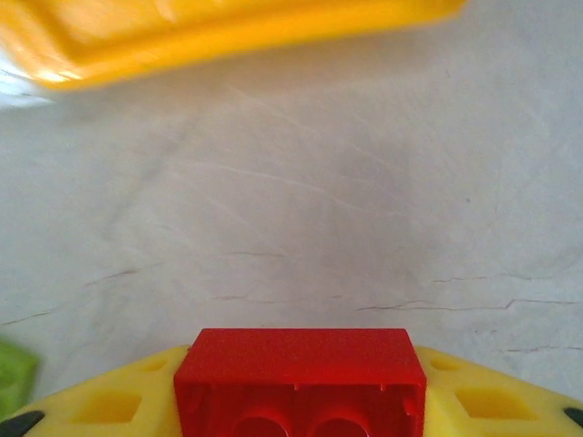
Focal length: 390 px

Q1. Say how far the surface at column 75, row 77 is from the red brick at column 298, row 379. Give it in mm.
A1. 102

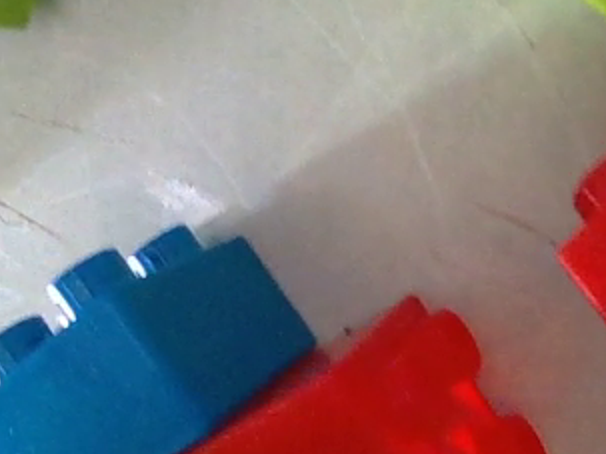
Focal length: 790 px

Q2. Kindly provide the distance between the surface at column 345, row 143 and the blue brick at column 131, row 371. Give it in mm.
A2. 40

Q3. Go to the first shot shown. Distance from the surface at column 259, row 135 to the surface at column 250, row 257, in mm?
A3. 44

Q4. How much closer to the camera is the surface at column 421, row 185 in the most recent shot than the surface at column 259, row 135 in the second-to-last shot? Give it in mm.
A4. 33

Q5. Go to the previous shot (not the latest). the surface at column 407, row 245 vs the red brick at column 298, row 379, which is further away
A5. surface at column 407, row 245

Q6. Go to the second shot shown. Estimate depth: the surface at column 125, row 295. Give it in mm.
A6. 93

